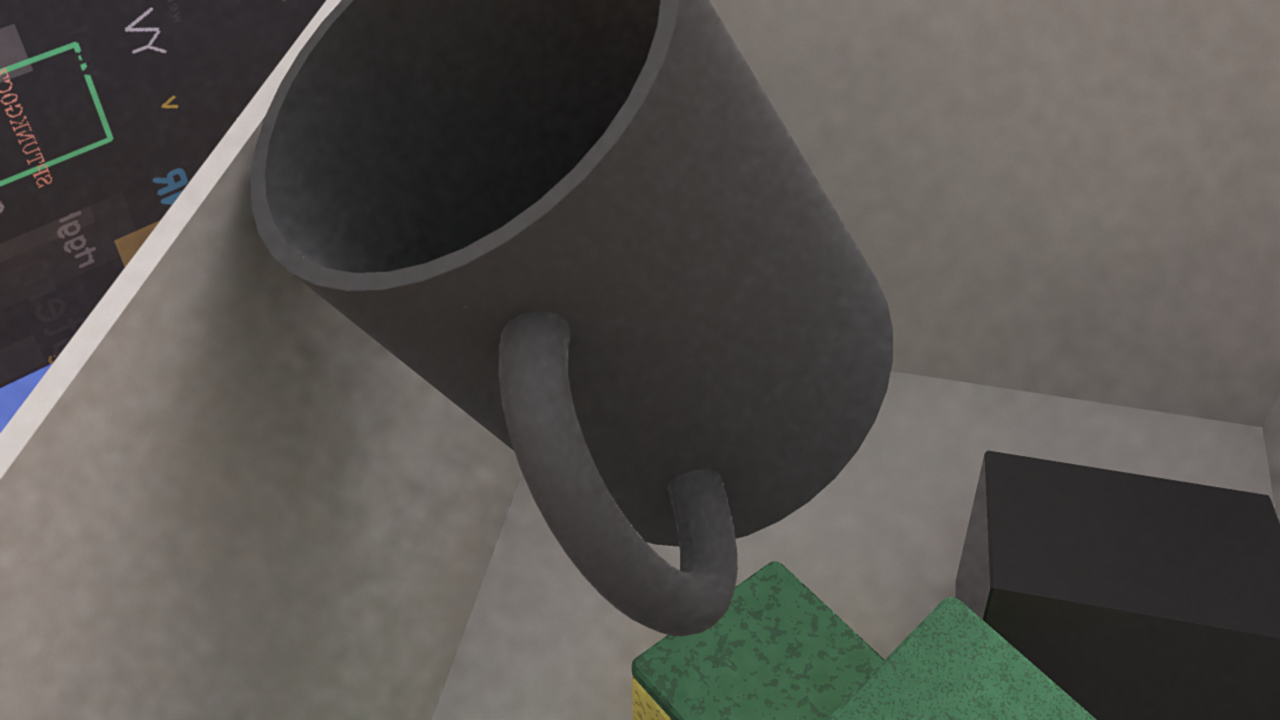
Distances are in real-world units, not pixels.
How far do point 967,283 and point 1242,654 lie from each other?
0.158 metres

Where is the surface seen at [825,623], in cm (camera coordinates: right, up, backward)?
(5.2, -7.4, -35.9)

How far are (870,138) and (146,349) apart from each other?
267 millimetres

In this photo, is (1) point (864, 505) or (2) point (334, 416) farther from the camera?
(1) point (864, 505)

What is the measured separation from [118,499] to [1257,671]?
27.4cm

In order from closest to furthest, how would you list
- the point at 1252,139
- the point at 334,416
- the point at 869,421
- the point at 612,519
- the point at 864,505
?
the point at 612,519 → the point at 869,421 → the point at 334,416 → the point at 1252,139 → the point at 864,505

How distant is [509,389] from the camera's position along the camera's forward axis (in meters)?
0.176

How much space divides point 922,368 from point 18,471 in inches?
14.00

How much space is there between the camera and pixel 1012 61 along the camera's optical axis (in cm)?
37.4

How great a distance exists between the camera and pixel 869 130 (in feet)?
1.316

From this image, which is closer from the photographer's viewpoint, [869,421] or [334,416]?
[869,421]

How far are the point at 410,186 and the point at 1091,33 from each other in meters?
0.218

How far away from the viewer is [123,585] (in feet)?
0.639

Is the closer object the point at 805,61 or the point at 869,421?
the point at 869,421

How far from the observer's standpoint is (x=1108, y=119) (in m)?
0.380

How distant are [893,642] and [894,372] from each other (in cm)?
11.6

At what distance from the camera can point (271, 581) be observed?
0.248 metres

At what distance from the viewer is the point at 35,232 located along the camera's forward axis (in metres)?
0.573

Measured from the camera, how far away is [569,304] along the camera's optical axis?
185mm

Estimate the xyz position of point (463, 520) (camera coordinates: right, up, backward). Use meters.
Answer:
(-0.052, -0.047, -0.376)

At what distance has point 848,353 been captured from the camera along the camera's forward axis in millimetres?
234

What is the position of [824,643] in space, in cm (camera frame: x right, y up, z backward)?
(5.1, -7.9, -35.4)

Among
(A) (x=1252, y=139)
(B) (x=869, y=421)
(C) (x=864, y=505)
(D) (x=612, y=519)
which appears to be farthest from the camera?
(C) (x=864, y=505)
